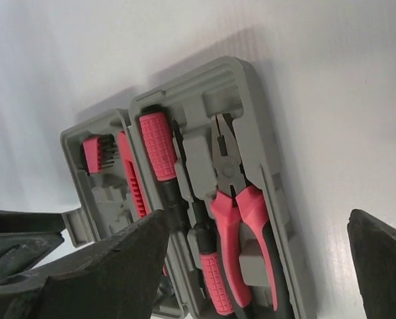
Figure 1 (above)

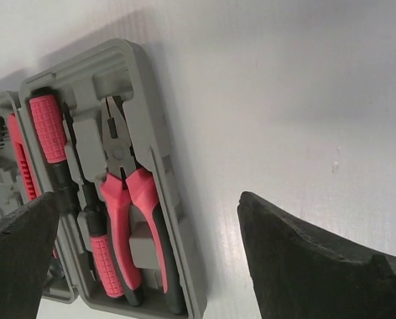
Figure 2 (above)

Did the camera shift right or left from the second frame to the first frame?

left

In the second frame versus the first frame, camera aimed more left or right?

right

